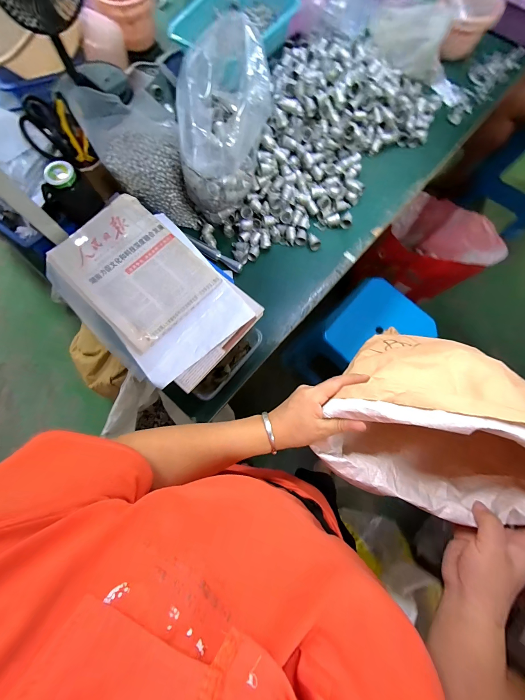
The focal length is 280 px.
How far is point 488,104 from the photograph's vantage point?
71.8 centimetres

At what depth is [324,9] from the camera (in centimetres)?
72.1

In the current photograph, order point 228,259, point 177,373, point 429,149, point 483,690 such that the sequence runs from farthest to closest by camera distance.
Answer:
point 429,149
point 228,259
point 177,373
point 483,690

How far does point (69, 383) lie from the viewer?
1478 millimetres

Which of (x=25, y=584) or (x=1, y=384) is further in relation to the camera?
(x=1, y=384)

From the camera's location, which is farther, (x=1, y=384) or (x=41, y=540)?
(x=1, y=384)

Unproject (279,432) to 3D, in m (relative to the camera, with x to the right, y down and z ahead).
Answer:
(0.021, 0.098, 0.333)

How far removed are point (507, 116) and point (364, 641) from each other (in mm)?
1653

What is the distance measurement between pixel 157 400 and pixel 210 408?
66.2 centimetres

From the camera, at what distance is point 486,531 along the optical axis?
0.28m

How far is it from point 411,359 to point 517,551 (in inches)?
8.36

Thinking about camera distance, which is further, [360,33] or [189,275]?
[360,33]

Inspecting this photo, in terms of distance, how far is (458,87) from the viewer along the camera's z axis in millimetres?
732

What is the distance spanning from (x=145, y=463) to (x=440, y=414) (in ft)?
0.92

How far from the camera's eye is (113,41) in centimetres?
63.1

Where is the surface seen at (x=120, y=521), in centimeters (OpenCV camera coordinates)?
(-8.5, 10.2, 16.6)

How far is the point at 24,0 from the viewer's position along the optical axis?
0.44 m

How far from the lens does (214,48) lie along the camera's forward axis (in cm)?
45.3

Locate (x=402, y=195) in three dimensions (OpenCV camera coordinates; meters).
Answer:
(0.335, -0.370, 0.666)

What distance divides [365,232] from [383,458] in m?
0.50

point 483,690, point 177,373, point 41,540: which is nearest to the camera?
point 41,540

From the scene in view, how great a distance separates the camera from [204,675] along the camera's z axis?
4.73 inches

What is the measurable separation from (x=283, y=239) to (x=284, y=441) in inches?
18.38
